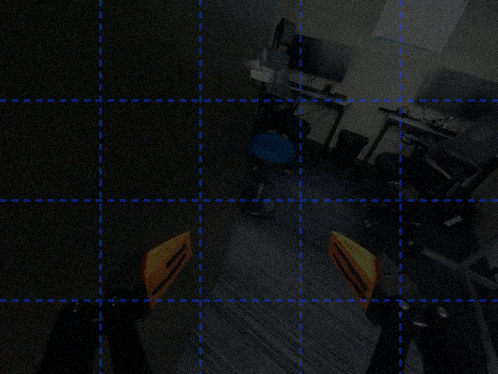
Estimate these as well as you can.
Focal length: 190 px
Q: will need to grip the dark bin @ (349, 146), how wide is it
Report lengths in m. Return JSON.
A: {"answer_m": 0.31}
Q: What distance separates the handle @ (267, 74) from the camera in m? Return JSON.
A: {"answer_m": 0.42}
